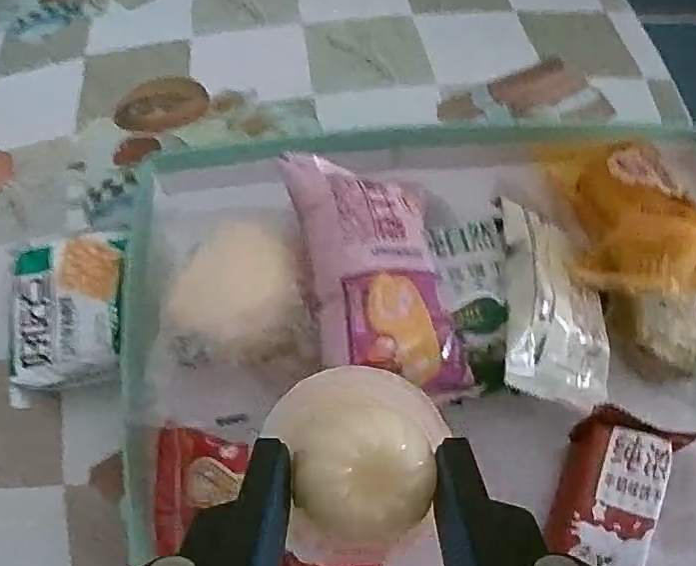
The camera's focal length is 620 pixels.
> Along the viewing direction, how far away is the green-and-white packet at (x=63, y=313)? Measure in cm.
It's roughly 23.8 cm from the lens.
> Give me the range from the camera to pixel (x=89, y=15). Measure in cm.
34.9 cm from the camera.
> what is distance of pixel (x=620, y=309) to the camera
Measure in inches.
I'd estimate 9.7 in.
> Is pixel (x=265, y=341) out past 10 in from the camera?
No
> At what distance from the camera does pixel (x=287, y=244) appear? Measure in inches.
9.3 in or so.
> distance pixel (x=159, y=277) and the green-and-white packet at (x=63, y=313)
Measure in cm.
They're about 4.5 cm apart.
